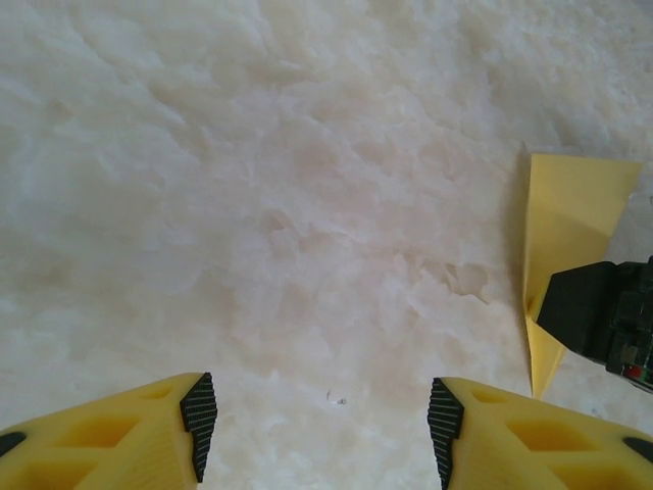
whats closer to the camera the paper plane at <566, 218> or the spot at pixel <381, 196>
Use a full sentence. Comparing the paper plane at <566, 218> with the spot at pixel <381, 196>, the nearer to the camera is the spot at pixel <381, 196>.
Give the depth of the spot at pixel <213, 328> relative to the camera. Answer in a sentence. The distance from the camera to the spot at pixel <213, 328> comes out to 21.0 cm.
In terms of depth, which comes first from the camera: the spot at pixel <515, 397> or the spot at pixel <360, 159>? Use a full sentence. Of the spot at pixel <360, 159> and the spot at pixel <515, 397>, the one nearer the lens is the spot at pixel <515, 397>.
